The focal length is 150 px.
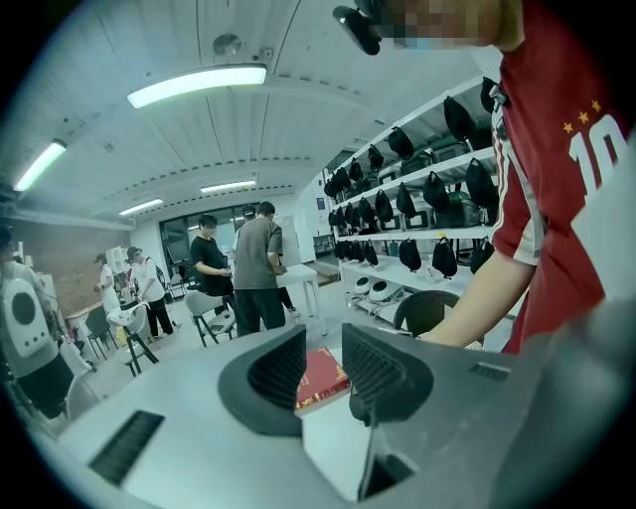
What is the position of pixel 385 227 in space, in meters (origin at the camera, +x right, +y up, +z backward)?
(0.687, 0.276, -1.542)

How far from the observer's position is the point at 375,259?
55.32 inches

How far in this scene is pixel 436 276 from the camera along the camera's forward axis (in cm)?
104.0

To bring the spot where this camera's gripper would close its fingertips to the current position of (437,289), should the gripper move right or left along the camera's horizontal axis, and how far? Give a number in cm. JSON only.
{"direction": "right", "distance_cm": 78.9}

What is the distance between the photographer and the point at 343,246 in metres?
1.839

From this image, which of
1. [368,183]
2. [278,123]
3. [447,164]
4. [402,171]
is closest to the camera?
[447,164]

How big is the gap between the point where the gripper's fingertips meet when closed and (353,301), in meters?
1.918

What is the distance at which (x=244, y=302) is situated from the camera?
1198 millimetres

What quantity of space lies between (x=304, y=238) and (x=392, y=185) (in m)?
3.957

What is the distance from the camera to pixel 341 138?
2.249 m

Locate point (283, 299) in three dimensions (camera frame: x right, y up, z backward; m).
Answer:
(-0.563, -0.703, -2.145)

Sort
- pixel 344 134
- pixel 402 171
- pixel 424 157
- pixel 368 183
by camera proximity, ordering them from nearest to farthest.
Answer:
pixel 424 157
pixel 402 171
pixel 368 183
pixel 344 134

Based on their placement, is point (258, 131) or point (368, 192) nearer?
point (368, 192)

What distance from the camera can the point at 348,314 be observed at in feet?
6.290

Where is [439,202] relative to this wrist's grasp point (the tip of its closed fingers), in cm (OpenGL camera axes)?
(69.7, 35.5, -62.7)

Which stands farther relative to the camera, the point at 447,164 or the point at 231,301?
the point at 231,301

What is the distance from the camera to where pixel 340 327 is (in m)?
1.685

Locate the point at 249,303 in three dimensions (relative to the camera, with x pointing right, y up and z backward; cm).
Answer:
(-62.9, -45.0, -121.0)

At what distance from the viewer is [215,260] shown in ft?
5.141

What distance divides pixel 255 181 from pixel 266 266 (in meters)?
2.669

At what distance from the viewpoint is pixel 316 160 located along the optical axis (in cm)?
315.4

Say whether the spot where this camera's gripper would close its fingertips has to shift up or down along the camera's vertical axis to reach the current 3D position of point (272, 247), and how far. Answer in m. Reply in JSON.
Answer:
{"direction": "up", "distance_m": 0.100}

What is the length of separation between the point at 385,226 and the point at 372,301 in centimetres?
91.0

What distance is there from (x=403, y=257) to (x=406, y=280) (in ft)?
0.775

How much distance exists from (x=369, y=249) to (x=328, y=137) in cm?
237.8

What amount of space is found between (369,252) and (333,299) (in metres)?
1.338

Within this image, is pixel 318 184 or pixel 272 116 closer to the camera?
pixel 272 116
